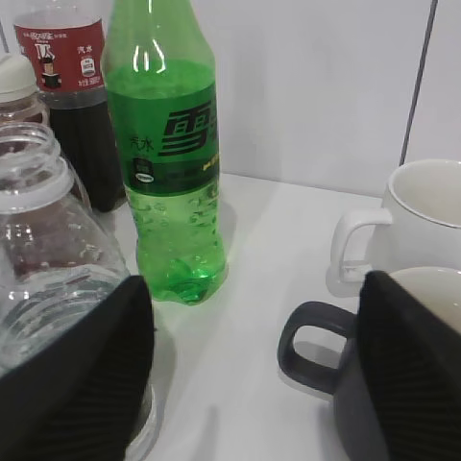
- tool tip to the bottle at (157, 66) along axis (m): 0.145
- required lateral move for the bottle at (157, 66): left
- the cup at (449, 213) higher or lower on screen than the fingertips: higher
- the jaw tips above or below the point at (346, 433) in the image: above
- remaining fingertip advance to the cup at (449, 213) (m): 0.193
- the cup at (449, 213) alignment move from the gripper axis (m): 0.135 right, 0.062 down
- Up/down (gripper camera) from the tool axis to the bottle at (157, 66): up
